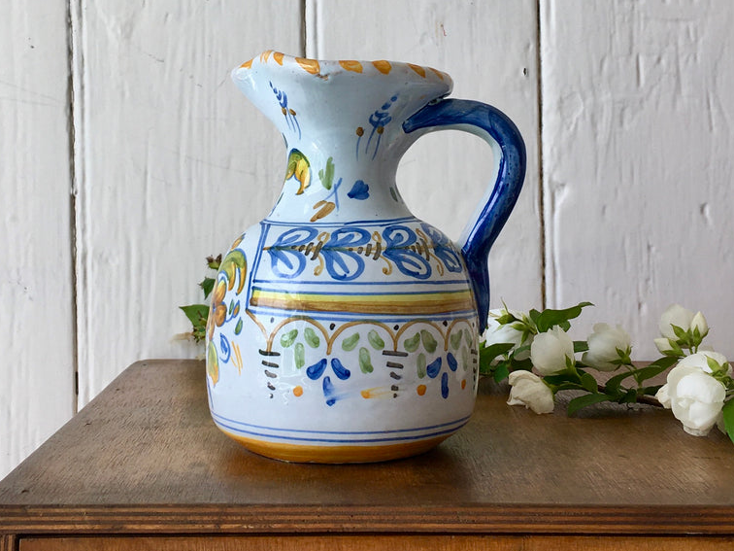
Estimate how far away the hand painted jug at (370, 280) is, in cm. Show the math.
Opposite edges: (365, 61), (365, 462)
Real size ≈ 21.7 cm
Apparent size = 462 - 61 = 401 px
Focal length ≈ 870 px
Distance from the camera = focal length * real size / apparent size = 870 * 21.7 / 401 = 47.1 cm
